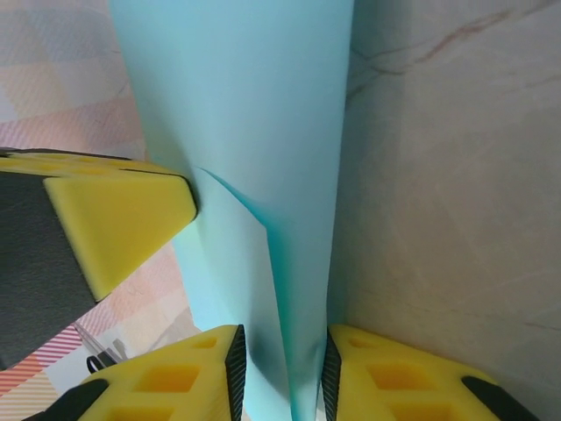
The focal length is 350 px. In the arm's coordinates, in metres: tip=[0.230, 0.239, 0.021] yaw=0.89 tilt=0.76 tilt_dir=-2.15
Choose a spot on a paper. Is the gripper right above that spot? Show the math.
Paper: pixel (255, 105)
Spot straight below the gripper: (282, 340)
Gap right in the picture ~ -0.015 m
Gap up in the picture ~ 0.058 m
Picture right, in the arm's axes = (cos(yaw), sin(yaw)) = (cos(0.89), sin(0.89)) = (0.629, 0.777)
Picture up, in the arm's axes = (-sin(yaw), cos(yaw)) = (-0.777, 0.629)
Move = gap right * picture right + gap up * picture up = -0.015 * (0.629, 0.777) + 0.058 * (-0.777, 0.629) = (-0.055, 0.025) m
New position = tip + move = (0.230, 0.239) + (-0.055, 0.025) = (0.175, 0.264) m
Distance to move = sqrt((-0.055)**2 + 0.025**2) = 0.060 m
Lined up (within 0.02 m)? 0.060 >= 0.02, so no
